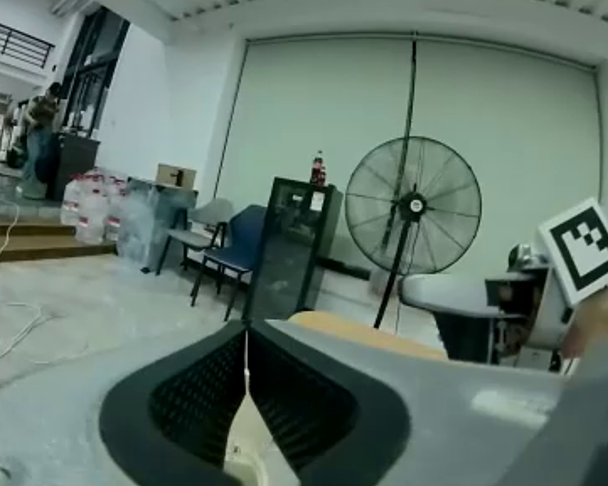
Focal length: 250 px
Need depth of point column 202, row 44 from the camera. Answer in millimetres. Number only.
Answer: 2209
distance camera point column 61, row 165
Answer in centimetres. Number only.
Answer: 200.2
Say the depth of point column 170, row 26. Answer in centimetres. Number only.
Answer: 219.8
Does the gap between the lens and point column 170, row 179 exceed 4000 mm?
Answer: no
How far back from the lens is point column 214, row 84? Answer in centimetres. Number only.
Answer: 221.1
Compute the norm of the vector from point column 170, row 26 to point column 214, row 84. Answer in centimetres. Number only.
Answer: 130.2
